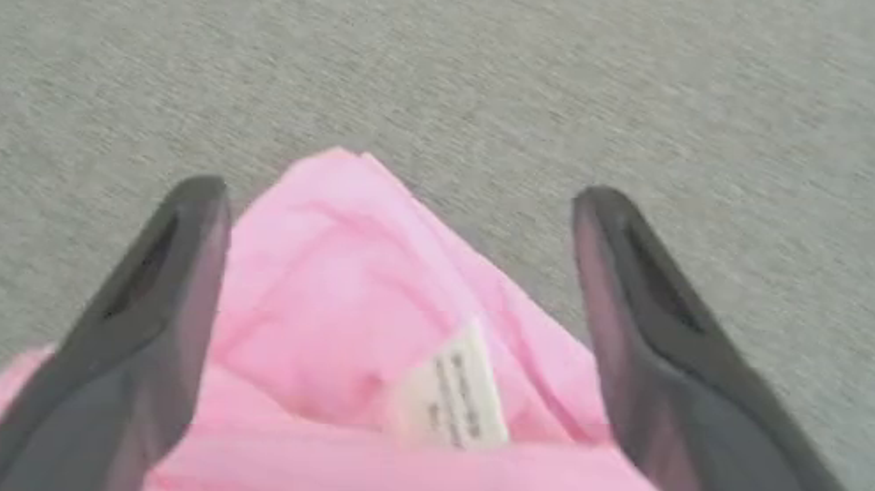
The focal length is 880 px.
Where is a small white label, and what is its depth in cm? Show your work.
Position in the image: (446, 391)
Edges: (388, 403), (493, 380)
Size in the image = √((493 − 388)² + (403 − 380)²) = 107 px
True size ≈ 2.5 cm
Depth = focal length × true size ÷ size in the image = 880 × 2.5 ÷ 107 = 20.6 cm
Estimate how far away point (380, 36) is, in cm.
25.7
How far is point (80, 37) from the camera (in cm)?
27.4
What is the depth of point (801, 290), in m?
0.208
